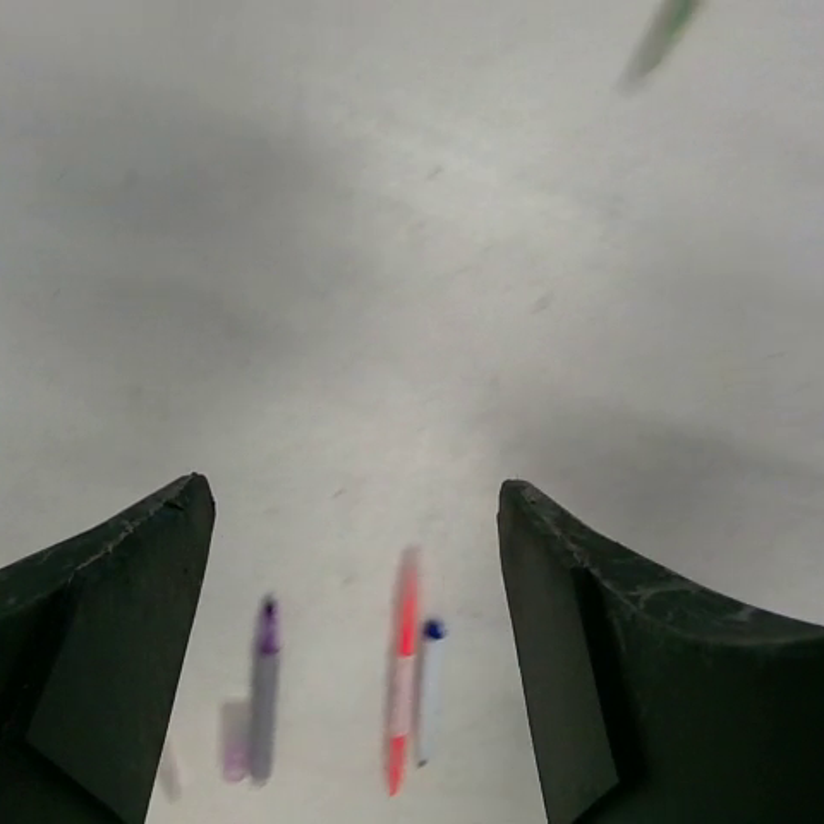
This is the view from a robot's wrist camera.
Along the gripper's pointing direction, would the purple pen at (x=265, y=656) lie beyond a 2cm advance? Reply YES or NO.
YES
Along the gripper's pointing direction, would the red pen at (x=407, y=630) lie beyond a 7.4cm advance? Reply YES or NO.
NO
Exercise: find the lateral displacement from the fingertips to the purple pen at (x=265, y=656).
left by 4.8cm
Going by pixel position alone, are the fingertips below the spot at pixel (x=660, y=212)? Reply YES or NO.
YES
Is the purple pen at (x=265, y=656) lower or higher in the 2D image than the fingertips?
lower
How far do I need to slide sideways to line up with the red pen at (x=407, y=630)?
right by 2.0cm
